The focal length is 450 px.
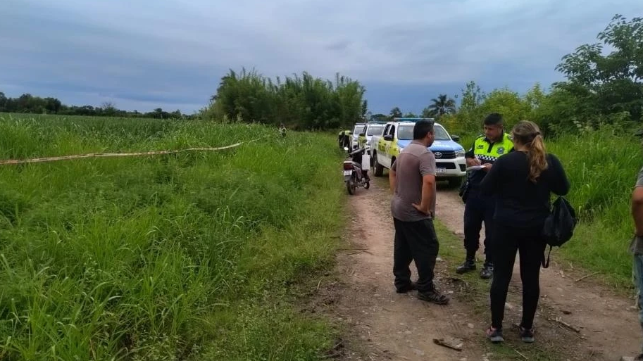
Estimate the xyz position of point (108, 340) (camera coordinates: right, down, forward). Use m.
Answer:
(-1.49, 1.12, 3.12)

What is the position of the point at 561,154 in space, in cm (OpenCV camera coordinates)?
(530, -58, 996)

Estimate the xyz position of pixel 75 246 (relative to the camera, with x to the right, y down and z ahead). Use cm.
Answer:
(-225, 61, 407)

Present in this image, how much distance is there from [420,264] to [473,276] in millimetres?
1125

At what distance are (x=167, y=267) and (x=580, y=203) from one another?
6.65m

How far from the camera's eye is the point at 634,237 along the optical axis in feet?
10.9

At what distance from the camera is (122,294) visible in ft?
11.9

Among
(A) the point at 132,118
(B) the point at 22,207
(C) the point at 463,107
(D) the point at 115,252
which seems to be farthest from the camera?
(C) the point at 463,107

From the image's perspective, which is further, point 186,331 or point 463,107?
point 463,107

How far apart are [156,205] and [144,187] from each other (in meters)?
0.66

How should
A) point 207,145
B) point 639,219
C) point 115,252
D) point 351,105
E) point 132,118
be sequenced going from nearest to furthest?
1. point 639,219
2. point 115,252
3. point 207,145
4. point 132,118
5. point 351,105

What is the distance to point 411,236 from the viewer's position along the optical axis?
4.47 metres

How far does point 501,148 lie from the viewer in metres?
4.85

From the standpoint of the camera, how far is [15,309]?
311 centimetres

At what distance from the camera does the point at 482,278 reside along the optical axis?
16.8ft

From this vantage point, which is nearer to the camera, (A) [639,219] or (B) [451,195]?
(A) [639,219]

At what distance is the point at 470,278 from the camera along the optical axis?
17.0 ft

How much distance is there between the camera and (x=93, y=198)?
223 inches

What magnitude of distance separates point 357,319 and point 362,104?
35.4 meters

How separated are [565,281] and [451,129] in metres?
20.5

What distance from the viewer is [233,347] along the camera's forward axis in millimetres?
3276

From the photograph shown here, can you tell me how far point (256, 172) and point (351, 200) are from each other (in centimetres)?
232

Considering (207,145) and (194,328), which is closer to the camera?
(194,328)
